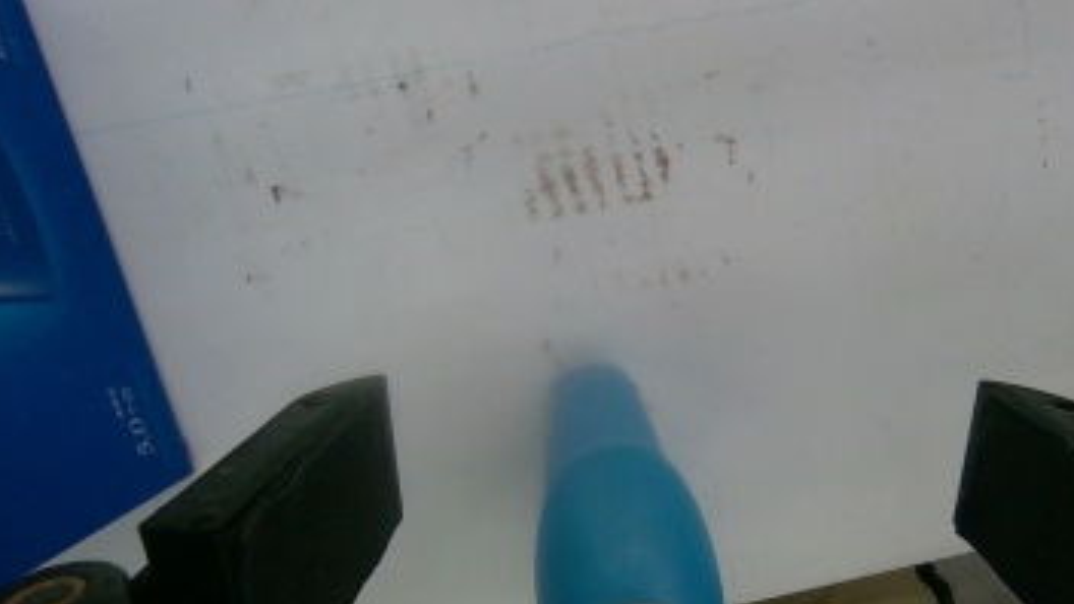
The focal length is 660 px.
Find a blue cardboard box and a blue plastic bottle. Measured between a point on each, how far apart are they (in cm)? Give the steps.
Blue cardboard box: pixel (74, 446), depth ≈ 25.2 cm
Blue plastic bottle: pixel (630, 590), depth ≈ 17.2 cm
Offset in the image plane ≈ 21.3 cm
Depth offset = 25.2 - 17.2 = 8.0 cm
Distance = √(offset in the image plane² + depth offset²) = √(21.3² + 8.0²) = 22.8 cm
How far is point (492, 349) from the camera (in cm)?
32.8
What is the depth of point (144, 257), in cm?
30.6
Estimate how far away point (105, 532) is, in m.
0.327
